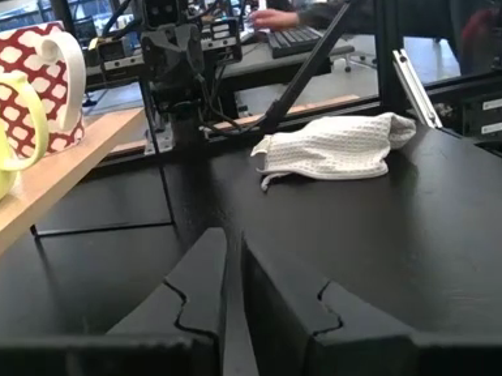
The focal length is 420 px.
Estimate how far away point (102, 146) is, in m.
0.379
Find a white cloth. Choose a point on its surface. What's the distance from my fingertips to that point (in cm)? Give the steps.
Where the fingertips would meet: pixel (234, 250), depth ≈ 11.0 cm
White cloth: pixel (338, 148), depth ≈ 55.6 cm
Forward = object depth - fingertip depth = 55.6 - 11.0 = 44.6 cm
Right of the fingertips ≈ 17.9 cm
Down from the fingertips ≈ -5.6 cm
Straight-line distance = √(forward² + right² + down²) = √(44.6² + 17.9² + (-5.6)²) = 48.4 cm
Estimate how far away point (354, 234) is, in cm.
42.1
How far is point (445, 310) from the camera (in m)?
0.309
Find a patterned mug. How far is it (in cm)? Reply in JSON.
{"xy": [37, 50], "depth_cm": 33.8}
